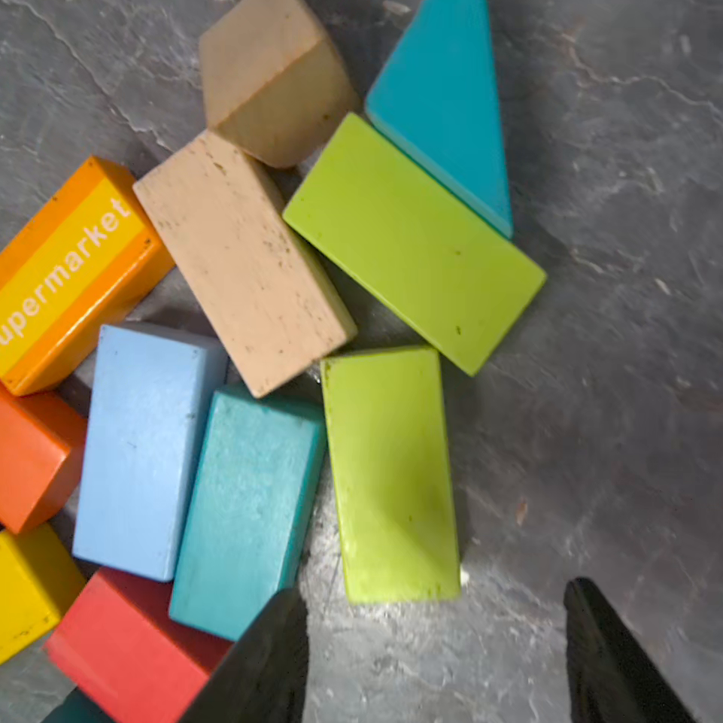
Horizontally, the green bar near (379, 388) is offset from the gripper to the left.
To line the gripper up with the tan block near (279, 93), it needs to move 3 centimetres to the left.
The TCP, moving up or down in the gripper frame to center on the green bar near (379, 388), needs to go 2 centimetres up.
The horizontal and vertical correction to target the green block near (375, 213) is 1 centimetre to the left and 6 centimetres up.
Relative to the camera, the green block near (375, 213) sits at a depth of 12 centimetres.
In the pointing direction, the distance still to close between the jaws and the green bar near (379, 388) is 5 centimetres.
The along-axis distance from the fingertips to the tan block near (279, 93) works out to 5 centimetres.
